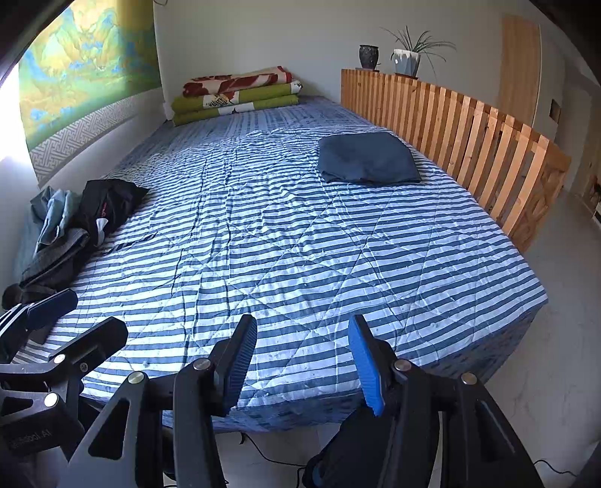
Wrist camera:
- is the point at [278, 283] nearer to camera compared to the point at [260, 154]
- yep
- Range to the point at [195, 292]? No need to be exact.
- 315 millimeters
- What's the length of the vector from the point at [278, 283] to the point at [349, 186]? No need to be exact.
- 301 millimeters
- What's farther from the viewpoint: the point at [349, 186] or the point at [274, 408]?
- the point at [349, 186]
- Please give distance of the point at [274, 408] from the point at [313, 74]. No need to be exact.
- 2020 millimeters
- Which lies at the greater depth: the point at [172, 303] or the point at [313, 74]?
- the point at [313, 74]
